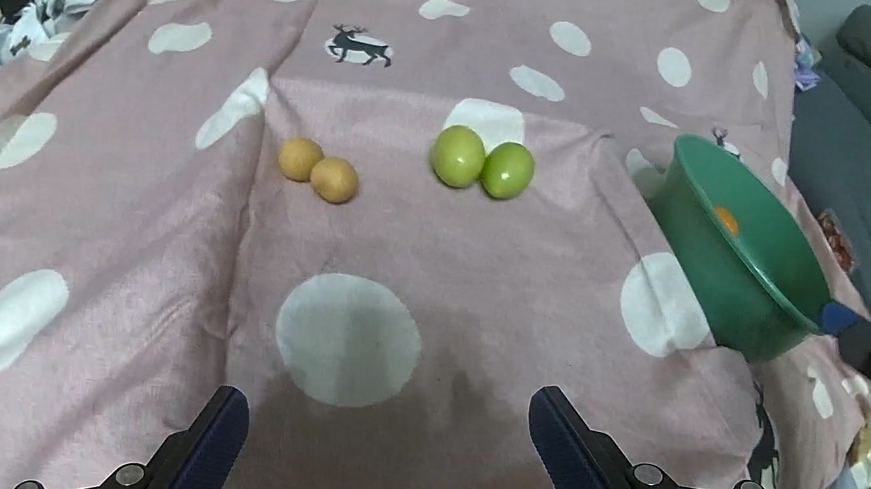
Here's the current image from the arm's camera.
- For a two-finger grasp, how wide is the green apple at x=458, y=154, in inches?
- 1.4 in
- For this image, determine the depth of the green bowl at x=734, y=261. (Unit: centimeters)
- 18.4 cm
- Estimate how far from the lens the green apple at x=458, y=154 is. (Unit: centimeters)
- 24.5 cm
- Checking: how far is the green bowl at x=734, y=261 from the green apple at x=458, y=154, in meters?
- 0.190 m
